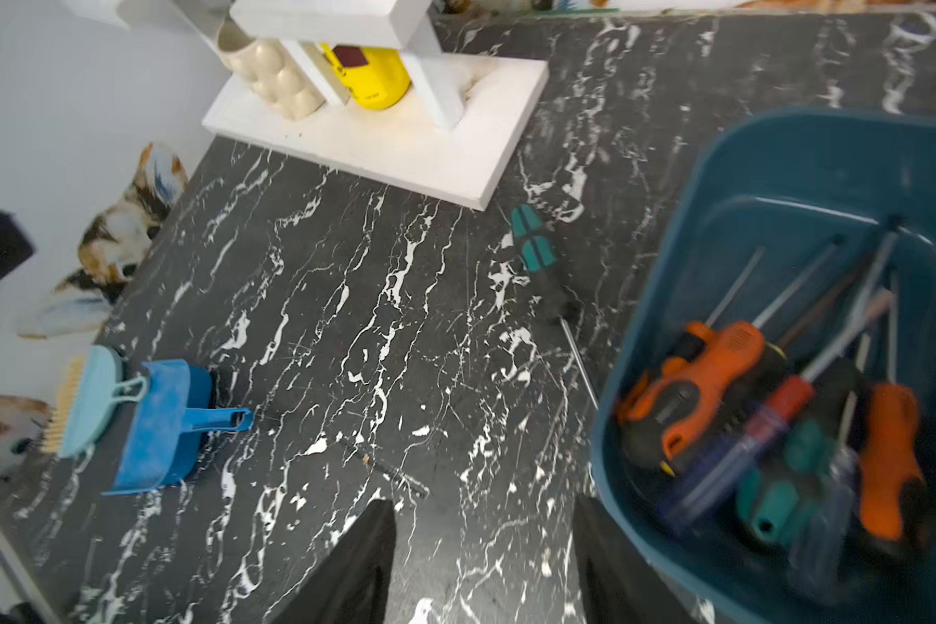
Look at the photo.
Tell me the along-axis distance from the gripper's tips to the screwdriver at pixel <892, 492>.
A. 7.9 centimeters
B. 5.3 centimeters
B
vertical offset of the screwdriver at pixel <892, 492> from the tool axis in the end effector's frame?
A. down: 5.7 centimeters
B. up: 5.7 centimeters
A
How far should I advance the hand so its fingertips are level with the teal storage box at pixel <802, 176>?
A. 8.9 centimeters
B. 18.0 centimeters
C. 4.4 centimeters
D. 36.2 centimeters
B
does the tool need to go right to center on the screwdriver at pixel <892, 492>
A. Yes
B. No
A
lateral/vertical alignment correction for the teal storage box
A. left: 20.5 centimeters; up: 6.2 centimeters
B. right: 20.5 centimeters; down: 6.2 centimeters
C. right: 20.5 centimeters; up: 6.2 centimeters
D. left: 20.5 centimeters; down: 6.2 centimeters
C
